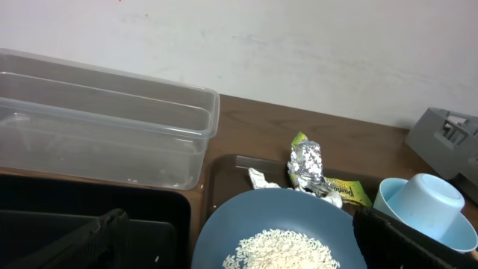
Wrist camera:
To line up with the gripper, should the light-blue bowl at (458, 238) travel right or left across the picture?
left
to avoid bumping into the foil wrapper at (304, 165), should the gripper go left or right?
left
Judging by the image, which way, down or up, should the light-blue bowl at (458, 238) go to reach the foil wrapper?
up
